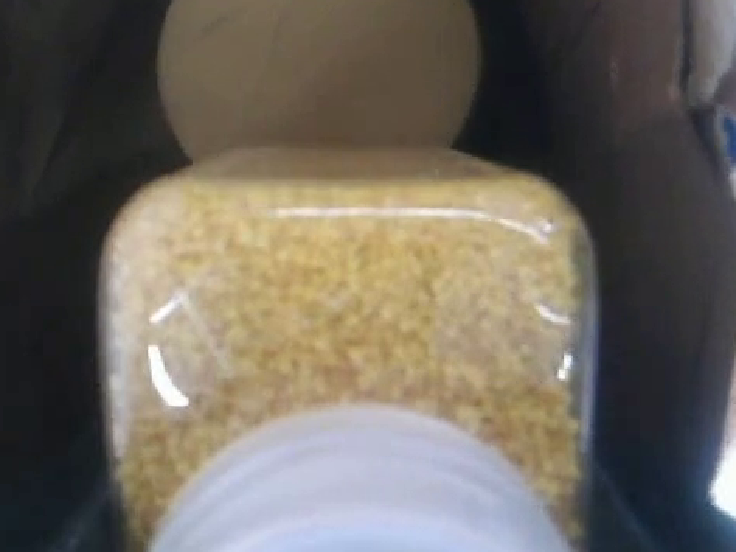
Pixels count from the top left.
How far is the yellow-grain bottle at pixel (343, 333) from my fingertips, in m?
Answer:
I'd put it at 0.048 m.
